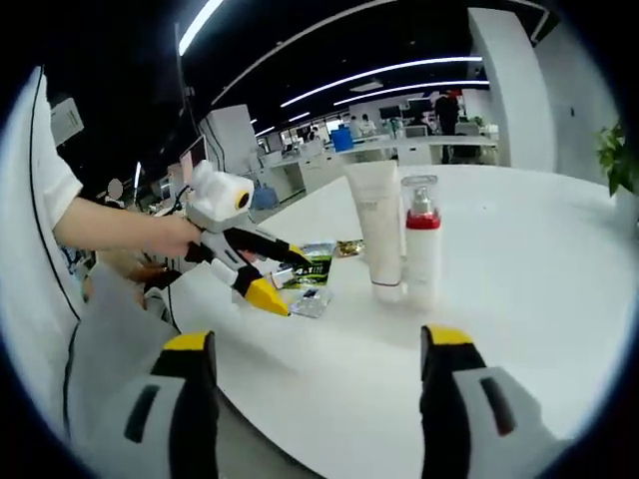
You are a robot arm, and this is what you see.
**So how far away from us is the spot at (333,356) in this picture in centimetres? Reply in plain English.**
About 21.8 centimeters from the camera.

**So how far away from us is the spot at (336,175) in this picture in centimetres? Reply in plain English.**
About 282.0 centimeters from the camera.

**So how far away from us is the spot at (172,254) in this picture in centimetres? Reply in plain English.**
About 23.5 centimeters from the camera.

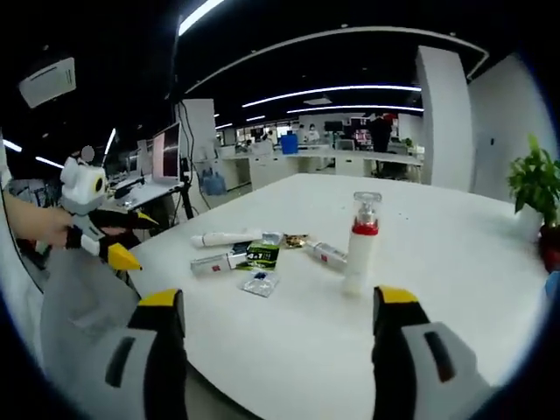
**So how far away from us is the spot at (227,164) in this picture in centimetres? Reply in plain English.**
About 376.8 centimeters from the camera.

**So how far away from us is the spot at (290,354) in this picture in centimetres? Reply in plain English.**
About 17.7 centimeters from the camera.

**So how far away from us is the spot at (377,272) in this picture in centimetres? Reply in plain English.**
About 30.0 centimeters from the camera.

